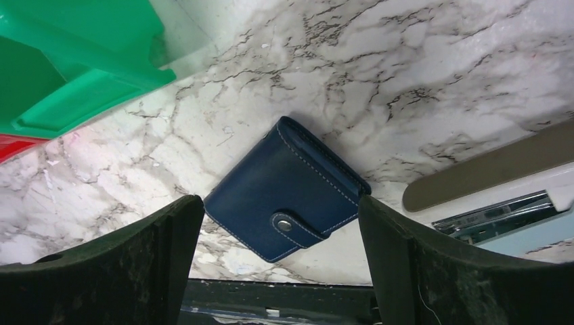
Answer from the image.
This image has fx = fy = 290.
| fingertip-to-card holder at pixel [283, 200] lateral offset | 2 millimetres right. |
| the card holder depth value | 189 millimetres. |
